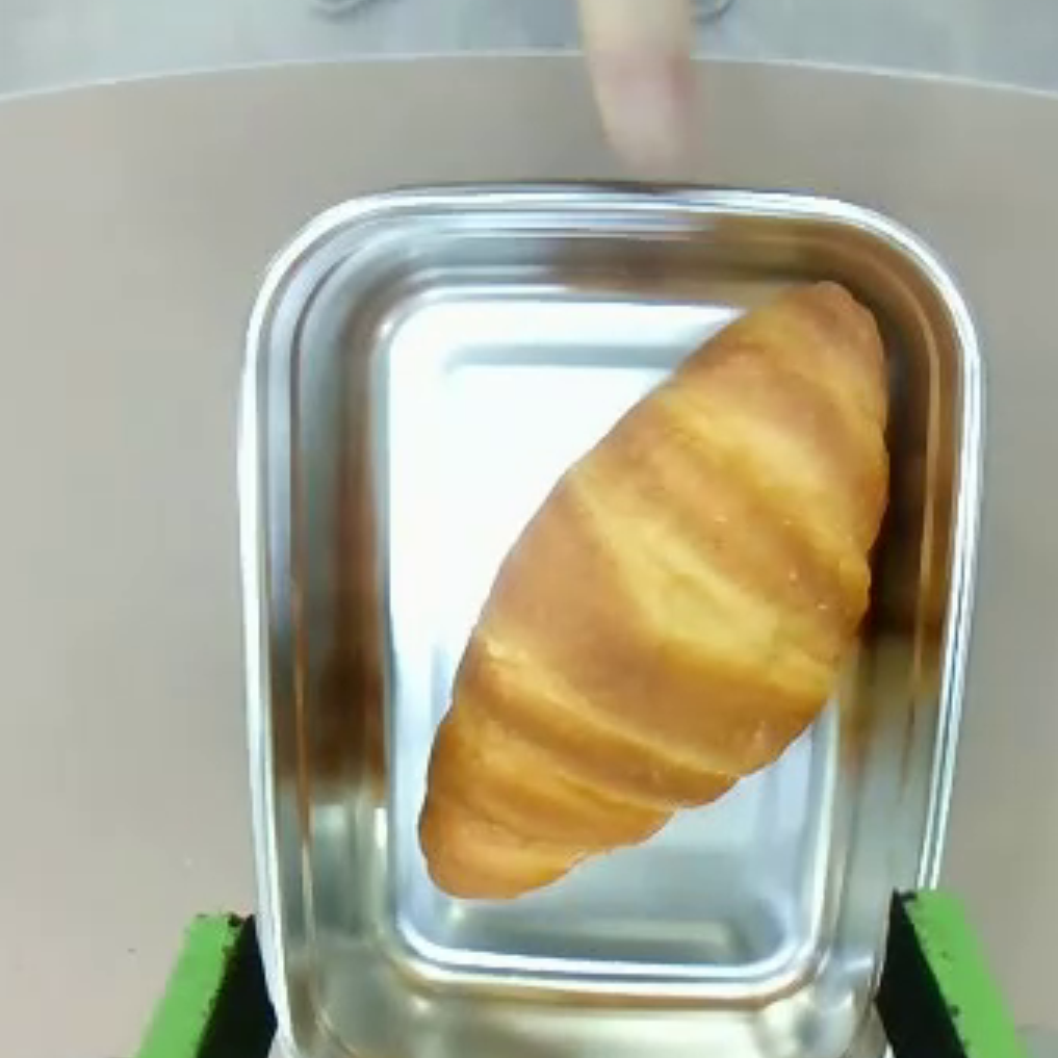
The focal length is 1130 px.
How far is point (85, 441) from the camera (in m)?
0.250
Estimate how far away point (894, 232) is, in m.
0.173
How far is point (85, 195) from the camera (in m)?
0.237
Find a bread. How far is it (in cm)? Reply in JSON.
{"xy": [669, 635], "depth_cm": 19.9}
